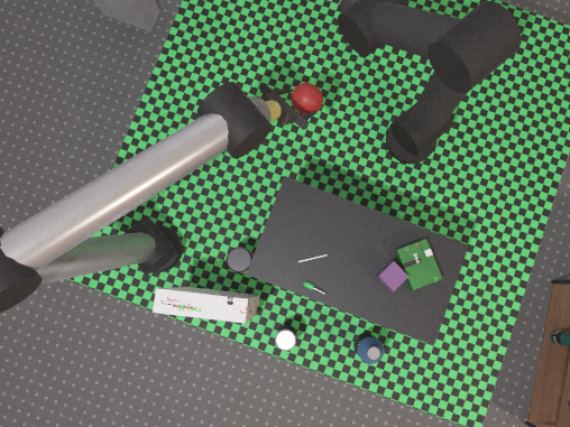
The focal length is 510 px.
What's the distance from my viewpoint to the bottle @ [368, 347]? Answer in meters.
roughly 1.22 m

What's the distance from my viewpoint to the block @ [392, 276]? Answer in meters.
roughly 1.06 m

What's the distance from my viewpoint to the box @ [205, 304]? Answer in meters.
roughly 1.09 m

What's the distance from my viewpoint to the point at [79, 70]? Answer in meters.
roughly 2.23 m

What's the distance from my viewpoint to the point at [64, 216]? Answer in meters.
roughly 0.81 m

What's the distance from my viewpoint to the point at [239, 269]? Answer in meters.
roughly 1.28 m

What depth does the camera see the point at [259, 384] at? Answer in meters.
roughly 2.03 m

